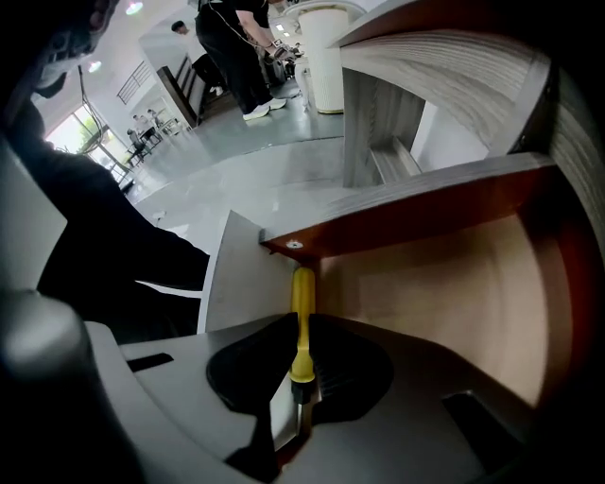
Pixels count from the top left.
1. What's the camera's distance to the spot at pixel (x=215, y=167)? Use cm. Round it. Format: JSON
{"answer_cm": 86}
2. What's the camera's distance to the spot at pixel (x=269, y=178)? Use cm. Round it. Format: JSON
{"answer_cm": 96}
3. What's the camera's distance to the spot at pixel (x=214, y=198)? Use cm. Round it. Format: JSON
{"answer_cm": 111}
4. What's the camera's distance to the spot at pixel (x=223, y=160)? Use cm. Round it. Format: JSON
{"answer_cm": 83}
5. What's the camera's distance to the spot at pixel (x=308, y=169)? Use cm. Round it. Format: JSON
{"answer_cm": 88}
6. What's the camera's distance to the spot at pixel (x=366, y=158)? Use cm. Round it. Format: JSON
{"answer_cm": 67}
